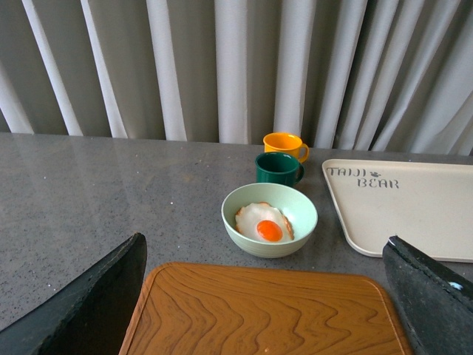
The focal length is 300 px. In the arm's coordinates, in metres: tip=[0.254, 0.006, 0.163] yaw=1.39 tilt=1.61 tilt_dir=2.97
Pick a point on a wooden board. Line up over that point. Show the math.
Wooden board: at (196, 308)
Where the gripper would land: below the picture
Gap right in the picture ≈ -0.046 m
Gap up in the picture ≈ 0.140 m
Picture right, in the arm's axes = (cos(yaw), sin(yaw)) = (cos(1.39), sin(1.39)) = (0.180, 0.984)
Picture up, in the arm's axes = (-sin(yaw), cos(yaw)) = (-0.984, 0.180)
Move = gap right × picture right + gap up × picture up = -0.046 × (0.180, 0.984) + 0.140 × (-0.984, 0.180) = (-0.146, -0.020) m
Goal = tip + move = (0.254, 0.006) + (-0.146, -0.020) = (0.108, -0.014) m
Length of the move = √((-0.146)² + (-0.020)²) = 0.147 m
Lined up already (within 0.02 m)? 0.147 ≥ 0.02, so no
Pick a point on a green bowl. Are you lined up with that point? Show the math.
Green bowl: at (299, 210)
Where the gripper would land: below the picture
Gap right in the picture ≈ 0.089 m
Gap up in the picture ≈ 0.282 m
Picture right, in the arm's axes = (cos(yaw), sin(yaw)) = (cos(1.39), sin(1.39)) = (0.180, 0.984)
Picture up, in the arm's axes = (-sin(yaw), cos(yaw)) = (-0.984, 0.180)
Move = gap right × picture right + gap up × picture up = 0.089 × (0.180, 0.984) + 0.282 × (-0.984, 0.180) = (-0.261, 0.138) m
Goal = tip + move = (0.254, 0.006) + (-0.261, 0.138) = (-0.007, 0.144) m
Length of the move = √((-0.261)² + 0.138²) = 0.295 m
Lined up (within 0.02 m)? 0.295 ≥ 0.02, so no
